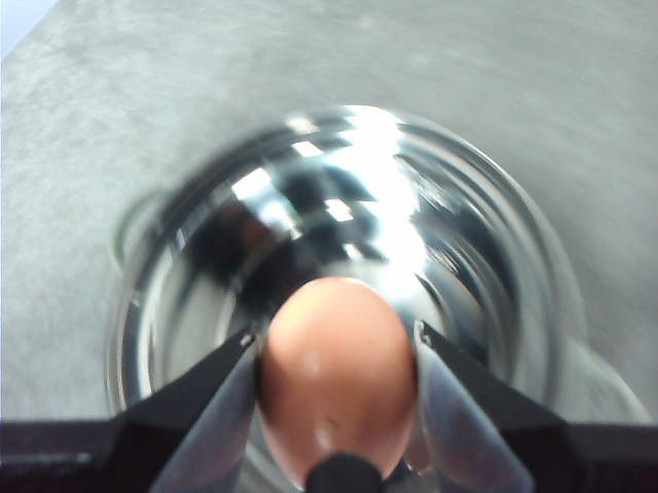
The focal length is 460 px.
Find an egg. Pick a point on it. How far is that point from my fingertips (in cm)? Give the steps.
Where the fingertips would meet: pixel (336, 334), depth ≈ 13.4 cm
Egg: pixel (336, 372), depth ≈ 10.5 cm
Ahead = object depth − fingertip depth = 10.5 − 13.4 = -2.9 cm
Right of the fingertips ≈ 0.0 cm
Down from the fingertips ≈ 0.3 cm
Straight-line distance = √(ahead² + right² + down²) = √((-2.9)² + 0.0² + 0.3²) = 2.9 cm
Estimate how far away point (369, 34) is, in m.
0.48
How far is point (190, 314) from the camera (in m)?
0.29
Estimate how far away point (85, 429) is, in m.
0.06
